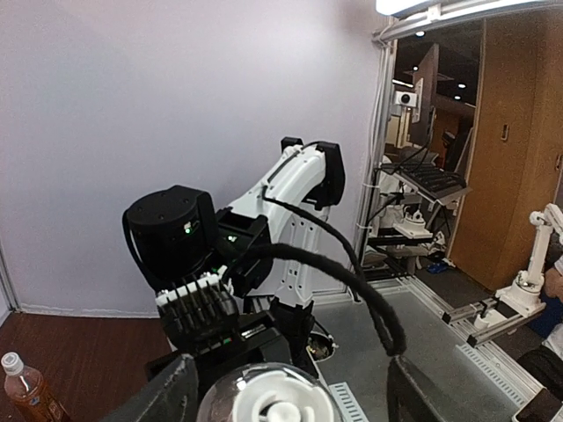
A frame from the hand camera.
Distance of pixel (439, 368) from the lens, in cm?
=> 56.1 cm.
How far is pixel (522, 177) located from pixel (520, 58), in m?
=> 1.061 m.
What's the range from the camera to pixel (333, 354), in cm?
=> 61.1 cm.
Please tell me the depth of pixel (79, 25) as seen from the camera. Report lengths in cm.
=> 44.2 cm.
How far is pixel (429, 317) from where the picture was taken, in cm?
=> 75.0 cm.
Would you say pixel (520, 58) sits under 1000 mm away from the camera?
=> No.
